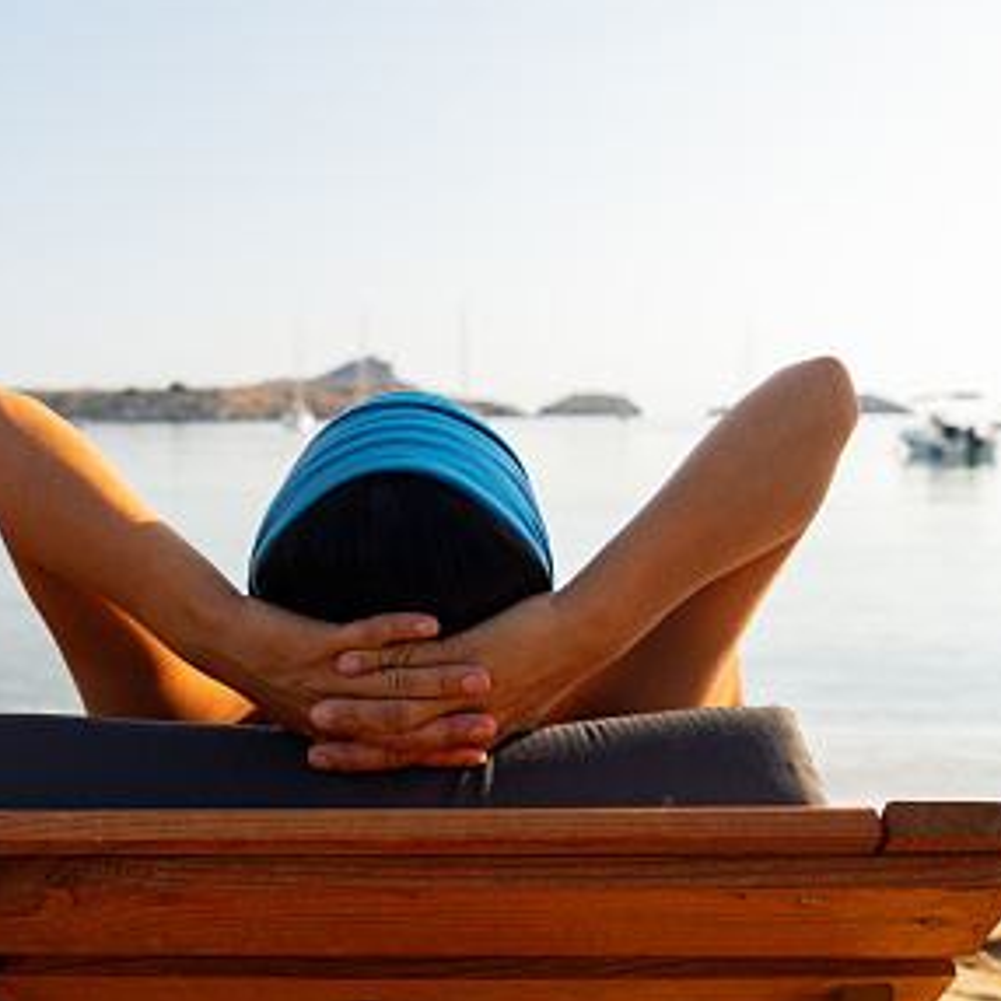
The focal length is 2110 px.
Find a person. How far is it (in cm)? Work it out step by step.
Position in the image: (411, 575)
Edges: (26, 589), (789, 554)
Apparent span = √((789 − 26)² + (589 − 554)²) = 764 px
Actual span ≈ 47.1 cm
Depth = focal length × actual span ÷ apparent span = 2110 × 47.1 ÷ 764 = 130.1 cm
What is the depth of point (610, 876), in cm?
105.4
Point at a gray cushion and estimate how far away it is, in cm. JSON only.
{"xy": [274, 761], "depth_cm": 120.0}
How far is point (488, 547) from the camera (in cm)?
125.9
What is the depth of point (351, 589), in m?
1.260
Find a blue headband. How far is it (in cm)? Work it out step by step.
Position in the image: (411, 453)
Edges: (295, 463), (523, 467)
Apparent span = √((523 − 295)² + (467 − 463)²) = 228 px
Actual span ≈ 14.1 cm
Depth = focal length × actual span ÷ apparent span = 2110 × 14.1 ÷ 228 = 130.5 cm
